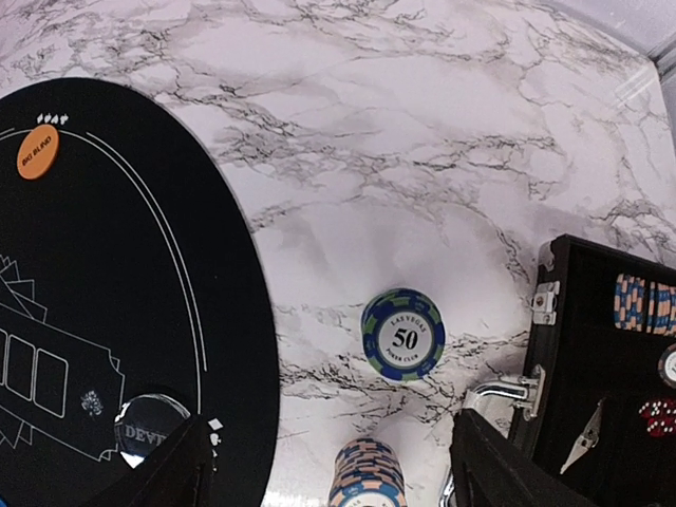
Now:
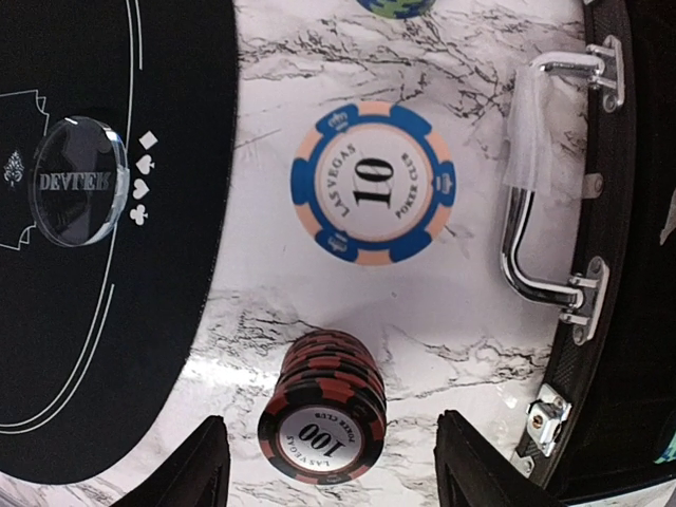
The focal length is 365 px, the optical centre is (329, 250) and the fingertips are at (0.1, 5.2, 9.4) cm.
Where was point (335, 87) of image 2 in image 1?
[345, 406]
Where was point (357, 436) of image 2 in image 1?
out of view
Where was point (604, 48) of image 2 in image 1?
[532, 378]
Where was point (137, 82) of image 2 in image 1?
[204, 379]
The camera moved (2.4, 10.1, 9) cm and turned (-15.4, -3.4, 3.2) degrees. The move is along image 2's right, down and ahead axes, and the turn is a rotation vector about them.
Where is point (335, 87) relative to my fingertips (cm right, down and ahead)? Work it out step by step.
Same point in image 1: (345, 406)
Lens distortion: too large to triangulate
Depth by eye ≈ 13.6 cm
Right of the camera ≈ 0.2 cm
Down from the camera ≈ -6.5 cm
Offset = (right, down, depth) - fingertips = (0.2, -6.5, 13.6) - (0.1, 5.2, 9.4) = (0.1, -11.7, 4.2) cm
Is that point where the fingertips would close? no
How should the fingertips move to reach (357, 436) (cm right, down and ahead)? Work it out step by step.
Same point in image 1: out of view, so can't triangulate
Depth by eye ≈ 10.1 cm
Right of the camera ≈ 0.9 cm
Down from the camera ≈ 5.7 cm
Offset = (right, down, depth) - fingertips = (0.9, 5.7, 10.1) - (0.1, 5.2, 9.4) = (0.8, 0.5, 0.7) cm
Is that point where the fingertips would close? yes
